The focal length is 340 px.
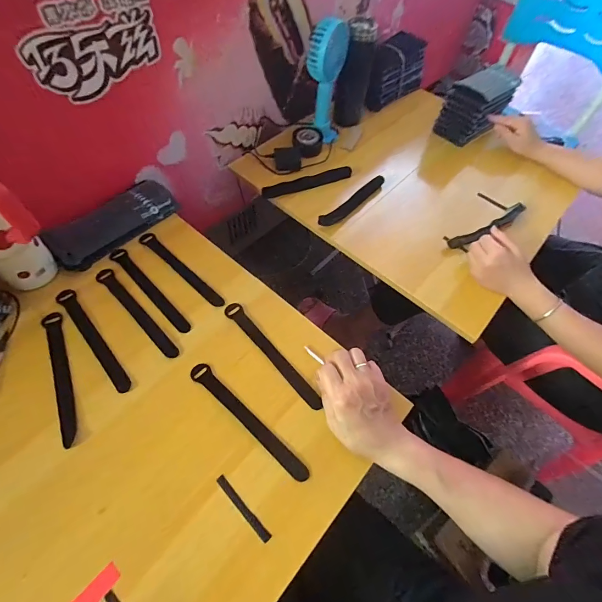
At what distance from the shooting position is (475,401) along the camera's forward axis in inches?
41.23

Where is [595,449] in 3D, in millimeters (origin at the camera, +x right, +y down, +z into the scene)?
(581, 292, 670)

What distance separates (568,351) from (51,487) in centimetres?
73.5

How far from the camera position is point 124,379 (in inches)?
17.62

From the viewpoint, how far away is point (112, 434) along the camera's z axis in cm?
41.3

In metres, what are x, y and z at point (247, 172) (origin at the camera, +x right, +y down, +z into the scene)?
(-0.114, -0.276, 0.732)

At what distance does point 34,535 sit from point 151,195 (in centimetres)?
50.6

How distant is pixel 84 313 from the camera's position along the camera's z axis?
49.5cm

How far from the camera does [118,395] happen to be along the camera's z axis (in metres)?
0.435

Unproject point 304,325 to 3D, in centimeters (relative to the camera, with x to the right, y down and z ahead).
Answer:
(0.5, 3.6, 49.5)

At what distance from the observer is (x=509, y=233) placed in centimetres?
71.8

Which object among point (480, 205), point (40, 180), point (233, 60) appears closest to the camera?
point (40, 180)

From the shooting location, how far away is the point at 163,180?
2.166 feet

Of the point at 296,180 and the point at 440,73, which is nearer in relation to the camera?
the point at 296,180

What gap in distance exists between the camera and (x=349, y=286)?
1.216 metres

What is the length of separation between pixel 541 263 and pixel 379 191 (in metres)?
0.461

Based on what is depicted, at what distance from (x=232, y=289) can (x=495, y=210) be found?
1.905 ft

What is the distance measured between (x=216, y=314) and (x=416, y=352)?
2.527 feet

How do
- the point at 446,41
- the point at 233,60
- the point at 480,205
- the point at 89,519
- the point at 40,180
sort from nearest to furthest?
the point at 89,519 < the point at 40,180 < the point at 233,60 < the point at 480,205 < the point at 446,41

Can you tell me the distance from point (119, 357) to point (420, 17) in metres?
1.761

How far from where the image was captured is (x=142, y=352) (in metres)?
0.467

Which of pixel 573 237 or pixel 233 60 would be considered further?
pixel 573 237

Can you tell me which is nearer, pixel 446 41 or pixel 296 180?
pixel 296 180
